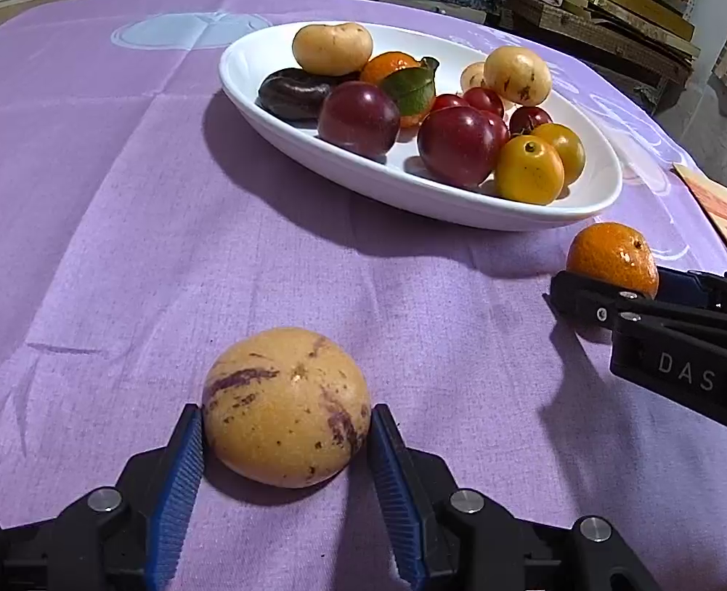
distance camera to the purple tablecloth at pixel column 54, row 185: 0.18m
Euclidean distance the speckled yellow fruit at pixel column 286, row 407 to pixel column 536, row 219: 0.13m
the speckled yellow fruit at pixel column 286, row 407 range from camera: 0.10m
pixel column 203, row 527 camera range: 0.10m
